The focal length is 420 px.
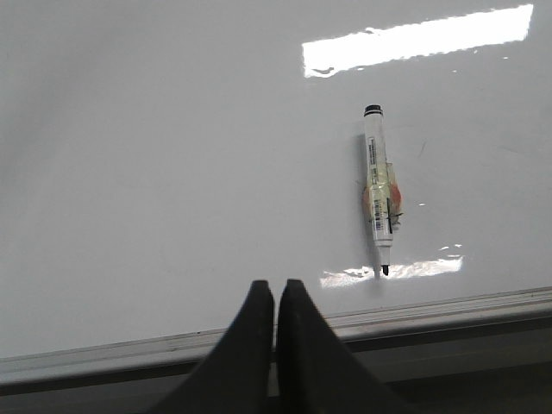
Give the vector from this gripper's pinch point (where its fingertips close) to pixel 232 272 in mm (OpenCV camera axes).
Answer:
(-35, 33, 224)

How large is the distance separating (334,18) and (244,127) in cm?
14.0

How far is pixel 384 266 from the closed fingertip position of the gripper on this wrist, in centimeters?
22.1

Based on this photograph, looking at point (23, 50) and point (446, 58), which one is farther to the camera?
point (23, 50)

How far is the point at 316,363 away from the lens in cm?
7.5

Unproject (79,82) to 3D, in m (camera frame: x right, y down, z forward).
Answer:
(-0.185, -0.101, 0.404)

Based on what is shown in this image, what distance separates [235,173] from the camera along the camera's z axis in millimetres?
367

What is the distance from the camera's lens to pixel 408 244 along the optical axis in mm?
342

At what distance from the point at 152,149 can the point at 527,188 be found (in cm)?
31.8

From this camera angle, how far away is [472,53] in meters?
0.390

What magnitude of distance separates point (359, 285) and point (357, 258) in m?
0.021

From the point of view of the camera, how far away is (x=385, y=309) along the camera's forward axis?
32.8 centimetres

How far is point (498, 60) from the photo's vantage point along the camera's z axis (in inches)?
15.20

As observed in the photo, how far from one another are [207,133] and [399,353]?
24.2 centimetres

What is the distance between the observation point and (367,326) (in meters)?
0.322

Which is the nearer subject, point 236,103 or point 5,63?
point 236,103

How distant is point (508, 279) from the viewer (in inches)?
13.02

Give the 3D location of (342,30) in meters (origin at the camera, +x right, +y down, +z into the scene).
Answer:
(0.063, -0.151, 0.406)

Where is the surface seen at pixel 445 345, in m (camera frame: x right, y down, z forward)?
(0.130, 0.120, 0.330)

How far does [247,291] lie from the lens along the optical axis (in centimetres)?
33.6

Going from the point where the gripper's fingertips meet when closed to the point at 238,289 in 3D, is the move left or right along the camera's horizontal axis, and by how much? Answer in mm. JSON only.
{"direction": "left", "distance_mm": 30}

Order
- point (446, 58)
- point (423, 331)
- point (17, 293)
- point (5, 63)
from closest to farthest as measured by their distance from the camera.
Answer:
point (423, 331), point (17, 293), point (446, 58), point (5, 63)

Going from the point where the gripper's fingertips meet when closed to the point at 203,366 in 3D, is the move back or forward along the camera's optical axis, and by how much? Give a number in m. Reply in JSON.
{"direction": "back", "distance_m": 0.043}

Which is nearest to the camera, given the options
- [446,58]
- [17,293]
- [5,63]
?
[17,293]

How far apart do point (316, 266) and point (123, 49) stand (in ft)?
0.904

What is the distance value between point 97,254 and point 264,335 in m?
0.302
